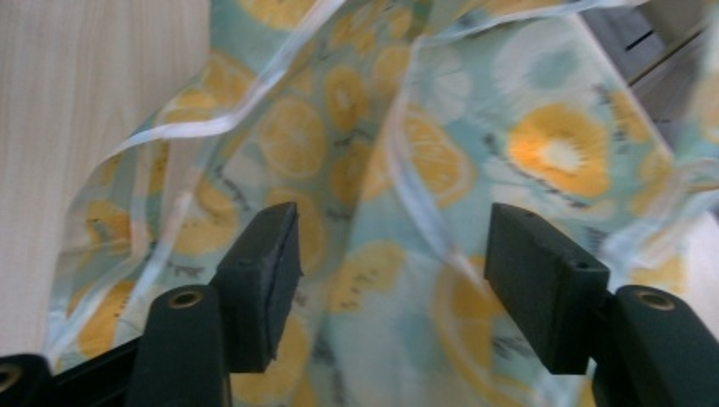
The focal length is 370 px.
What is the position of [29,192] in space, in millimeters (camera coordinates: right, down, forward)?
(-171, -6, 190)

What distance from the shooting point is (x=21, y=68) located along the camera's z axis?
0.220 meters

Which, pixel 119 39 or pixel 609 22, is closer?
pixel 119 39

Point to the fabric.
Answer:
(382, 128)

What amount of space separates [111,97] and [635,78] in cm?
190.7

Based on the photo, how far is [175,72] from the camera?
253 mm

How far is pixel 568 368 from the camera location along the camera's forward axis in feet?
0.246

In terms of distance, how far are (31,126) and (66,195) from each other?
0.165 feet

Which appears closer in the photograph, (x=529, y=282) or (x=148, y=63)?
(x=529, y=282)

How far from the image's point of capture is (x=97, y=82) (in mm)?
231

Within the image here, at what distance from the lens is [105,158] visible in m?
0.202

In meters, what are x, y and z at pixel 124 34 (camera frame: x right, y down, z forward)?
(-0.162, -0.117, 0.254)

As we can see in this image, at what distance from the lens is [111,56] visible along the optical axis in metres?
0.242

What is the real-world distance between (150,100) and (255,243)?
8.14 inches

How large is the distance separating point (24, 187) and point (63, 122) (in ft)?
0.146

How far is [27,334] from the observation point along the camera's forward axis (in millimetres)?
165

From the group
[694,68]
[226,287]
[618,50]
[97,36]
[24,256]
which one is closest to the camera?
[226,287]

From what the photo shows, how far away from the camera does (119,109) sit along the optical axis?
0.745 feet
